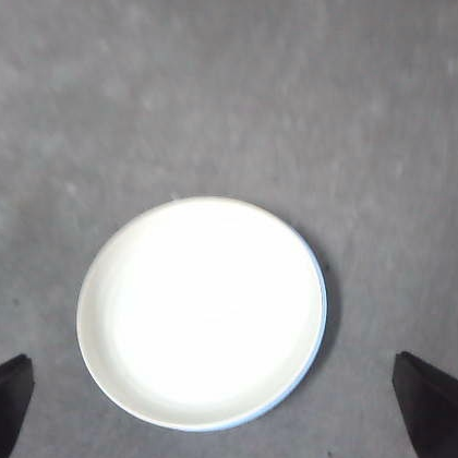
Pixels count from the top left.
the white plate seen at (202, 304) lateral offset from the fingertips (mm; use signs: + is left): 9
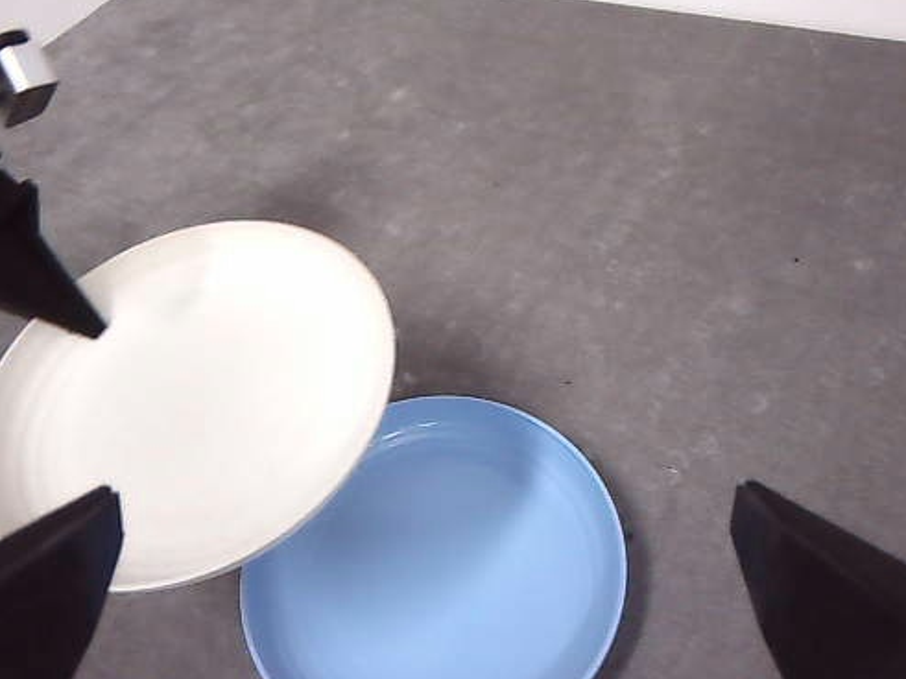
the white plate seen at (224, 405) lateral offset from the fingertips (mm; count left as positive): 97
